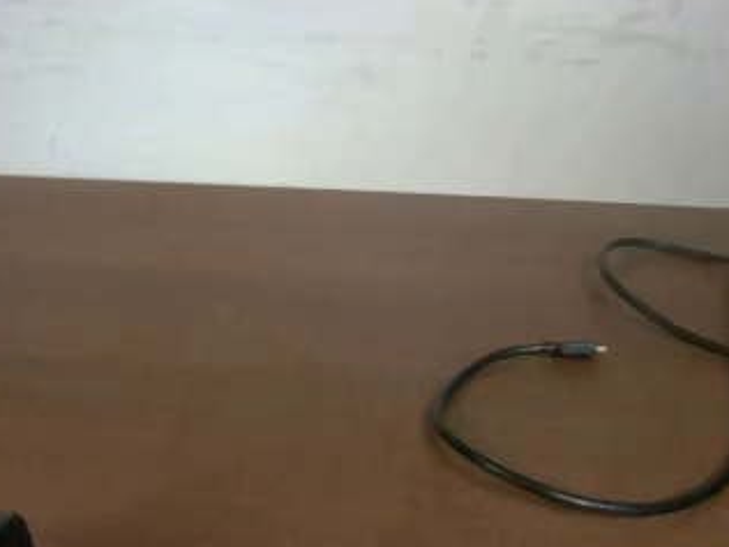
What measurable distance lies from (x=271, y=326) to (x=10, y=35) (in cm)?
34.9

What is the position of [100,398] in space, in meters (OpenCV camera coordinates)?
(-0.137, 0.065, 0.397)

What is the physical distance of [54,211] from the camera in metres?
0.606

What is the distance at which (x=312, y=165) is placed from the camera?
628mm

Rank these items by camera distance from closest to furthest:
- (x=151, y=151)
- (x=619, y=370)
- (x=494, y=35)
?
(x=619, y=370), (x=494, y=35), (x=151, y=151)

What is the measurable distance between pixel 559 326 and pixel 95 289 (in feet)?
0.971

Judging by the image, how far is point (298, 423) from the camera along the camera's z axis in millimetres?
374

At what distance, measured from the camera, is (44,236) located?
0.565m

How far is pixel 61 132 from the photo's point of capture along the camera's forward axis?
644mm

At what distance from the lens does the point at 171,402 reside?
392 millimetres

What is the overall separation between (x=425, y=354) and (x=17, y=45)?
427mm

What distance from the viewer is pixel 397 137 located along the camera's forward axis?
60.8 centimetres

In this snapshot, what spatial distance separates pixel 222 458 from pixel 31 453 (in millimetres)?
91

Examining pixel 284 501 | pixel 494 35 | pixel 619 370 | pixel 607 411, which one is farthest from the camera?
pixel 494 35

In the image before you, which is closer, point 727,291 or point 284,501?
point 284,501

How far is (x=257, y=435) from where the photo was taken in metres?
0.368

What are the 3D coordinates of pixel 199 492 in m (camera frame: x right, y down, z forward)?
(-0.073, 0.097, 0.334)

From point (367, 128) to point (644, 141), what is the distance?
8.67 inches

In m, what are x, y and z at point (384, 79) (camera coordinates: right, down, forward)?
(0.016, -0.150, 0.588)

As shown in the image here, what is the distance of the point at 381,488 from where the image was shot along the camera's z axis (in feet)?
1.096

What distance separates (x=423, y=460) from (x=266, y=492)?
74mm

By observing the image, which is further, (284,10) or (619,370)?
(284,10)
